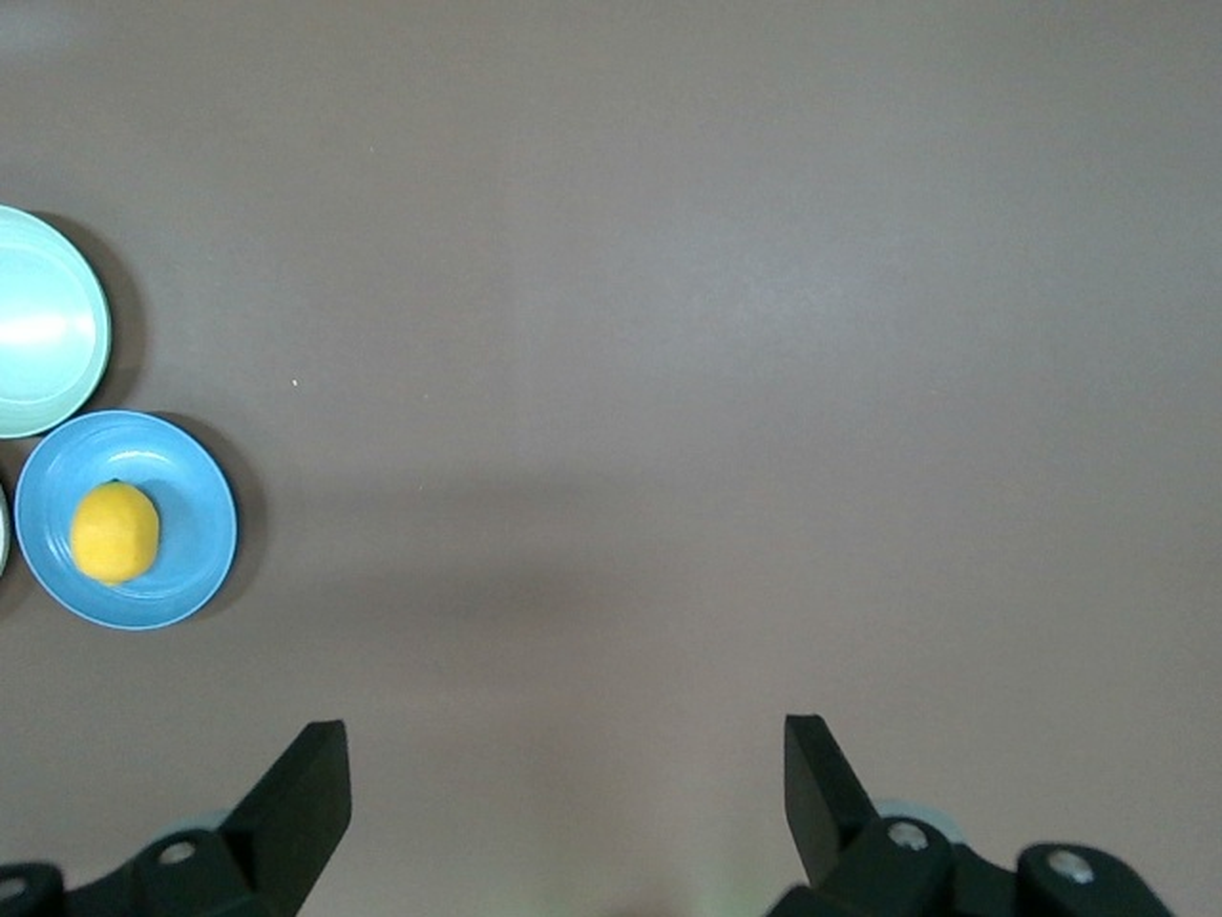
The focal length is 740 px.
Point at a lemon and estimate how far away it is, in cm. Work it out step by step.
Pixel: (117, 526)
Edges: (109, 585), (120, 483)
Size in pixels = √((120 − 109)² + (585 − 483)²) = 103 px
Physical size ≈ 8.9 cm
Depth = focal length × physical size / size in pixels = 740 × 8.9 / 103 = 63.9 cm
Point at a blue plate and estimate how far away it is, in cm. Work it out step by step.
Pixel: (142, 449)
Edges: (75, 419), (177, 622)
Size in pixels = √((177 − 75)² + (622 − 419)²) = 227 px
Physical size ≈ 19.9 cm
Depth = focal length × physical size / size in pixels = 740 × 19.9 / 227 = 64.9 cm
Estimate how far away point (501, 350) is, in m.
0.645
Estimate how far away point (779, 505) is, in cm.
65.6
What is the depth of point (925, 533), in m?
0.655
